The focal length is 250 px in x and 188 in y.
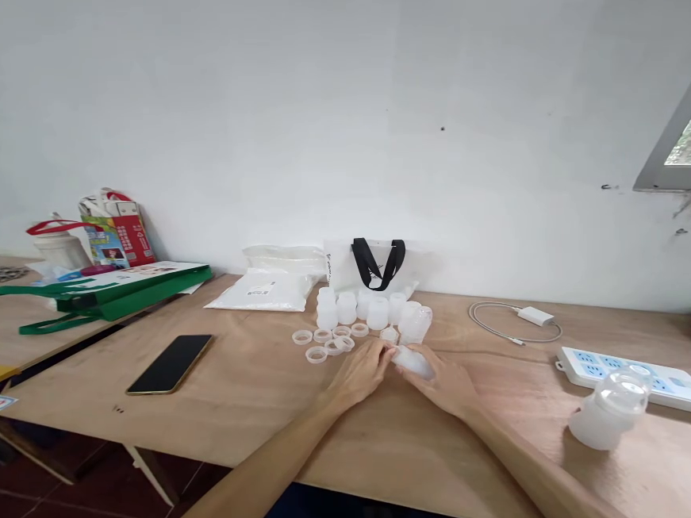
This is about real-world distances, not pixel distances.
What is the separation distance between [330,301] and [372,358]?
239 mm

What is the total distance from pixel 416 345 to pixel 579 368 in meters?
0.32

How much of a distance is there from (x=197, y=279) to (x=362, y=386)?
72.6 centimetres

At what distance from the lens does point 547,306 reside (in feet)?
2.39

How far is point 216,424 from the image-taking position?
0.39m

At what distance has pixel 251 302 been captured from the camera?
69.7cm

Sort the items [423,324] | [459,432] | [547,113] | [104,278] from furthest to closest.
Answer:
[104,278], [547,113], [423,324], [459,432]

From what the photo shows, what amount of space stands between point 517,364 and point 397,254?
38.9 centimetres

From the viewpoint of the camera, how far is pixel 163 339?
0.59m

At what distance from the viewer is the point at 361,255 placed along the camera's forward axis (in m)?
0.59

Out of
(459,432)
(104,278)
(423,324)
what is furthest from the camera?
(104,278)

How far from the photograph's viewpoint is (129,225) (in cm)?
85.6

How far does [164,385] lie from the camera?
1.491 ft

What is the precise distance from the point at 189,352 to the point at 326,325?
0.29 meters

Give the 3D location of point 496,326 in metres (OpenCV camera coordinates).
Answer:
(0.385, 0.227, 0.628)

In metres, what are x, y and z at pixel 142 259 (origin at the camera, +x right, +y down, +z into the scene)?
(-0.706, 0.005, 0.904)

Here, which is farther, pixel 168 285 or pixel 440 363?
pixel 168 285

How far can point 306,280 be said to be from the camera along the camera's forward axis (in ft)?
2.53

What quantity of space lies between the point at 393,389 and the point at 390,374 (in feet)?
0.10

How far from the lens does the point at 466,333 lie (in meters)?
0.60

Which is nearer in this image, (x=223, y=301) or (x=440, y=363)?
(x=440, y=363)

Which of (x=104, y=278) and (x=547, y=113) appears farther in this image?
(x=104, y=278)

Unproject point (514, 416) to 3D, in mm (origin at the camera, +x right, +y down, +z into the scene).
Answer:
(269, 330, 388)
